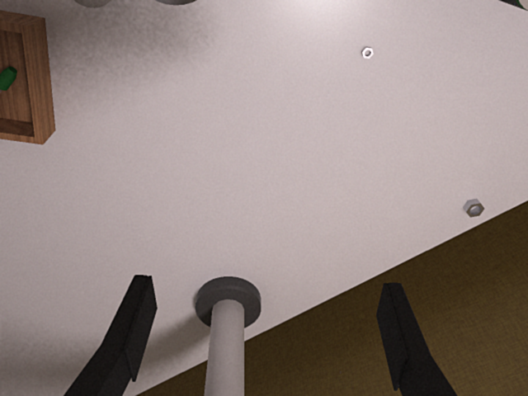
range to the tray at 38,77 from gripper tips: 35.6 cm
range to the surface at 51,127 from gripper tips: 38.4 cm
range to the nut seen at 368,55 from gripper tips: 33.9 cm
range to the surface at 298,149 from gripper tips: 34.6 cm
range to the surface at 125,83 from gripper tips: 35.0 cm
